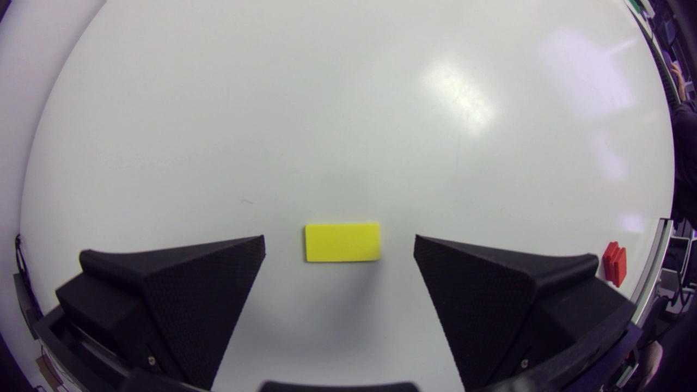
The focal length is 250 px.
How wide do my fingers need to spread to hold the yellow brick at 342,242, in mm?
23 millimetres
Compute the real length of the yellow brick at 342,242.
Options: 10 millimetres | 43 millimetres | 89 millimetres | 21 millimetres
43 millimetres
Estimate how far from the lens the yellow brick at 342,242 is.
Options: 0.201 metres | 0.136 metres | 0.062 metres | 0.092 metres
0.136 metres
